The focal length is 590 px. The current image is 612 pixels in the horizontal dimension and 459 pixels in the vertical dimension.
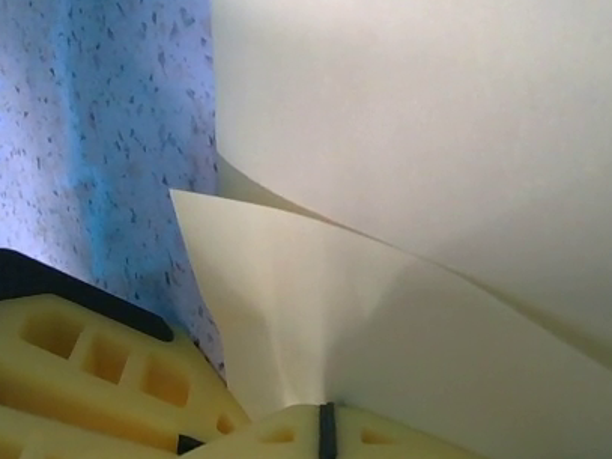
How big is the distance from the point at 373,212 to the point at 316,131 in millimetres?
14

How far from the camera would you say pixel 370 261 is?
0.079 metres

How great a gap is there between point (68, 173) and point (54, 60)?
30 mm

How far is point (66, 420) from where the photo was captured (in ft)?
0.342

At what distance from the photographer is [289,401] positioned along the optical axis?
0.339 feet

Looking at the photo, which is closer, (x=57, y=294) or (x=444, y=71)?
(x=444, y=71)

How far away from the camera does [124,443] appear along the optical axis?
9.8cm

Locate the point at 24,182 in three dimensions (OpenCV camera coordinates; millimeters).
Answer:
(-90, -15, 190)

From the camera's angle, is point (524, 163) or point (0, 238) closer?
point (524, 163)

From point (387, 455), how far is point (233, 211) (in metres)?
0.048

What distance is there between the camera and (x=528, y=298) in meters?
0.063

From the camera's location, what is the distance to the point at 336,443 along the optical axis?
7.5cm

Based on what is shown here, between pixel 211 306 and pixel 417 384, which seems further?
pixel 211 306

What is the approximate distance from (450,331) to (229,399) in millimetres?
60

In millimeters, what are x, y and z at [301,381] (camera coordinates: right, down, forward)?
(-1, 25, 99)

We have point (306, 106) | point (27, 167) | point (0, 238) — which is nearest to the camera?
point (306, 106)

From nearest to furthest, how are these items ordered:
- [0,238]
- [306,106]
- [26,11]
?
[306,106] → [26,11] → [0,238]

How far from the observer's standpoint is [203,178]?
0.354 ft

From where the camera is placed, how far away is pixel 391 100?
7.0 centimetres

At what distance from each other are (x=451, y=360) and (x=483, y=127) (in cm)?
2.9

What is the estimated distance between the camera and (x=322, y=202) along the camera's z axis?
8.4cm

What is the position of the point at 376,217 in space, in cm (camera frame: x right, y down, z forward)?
(0.9, -0.2, 7.7)

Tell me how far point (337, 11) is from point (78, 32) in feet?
0.269
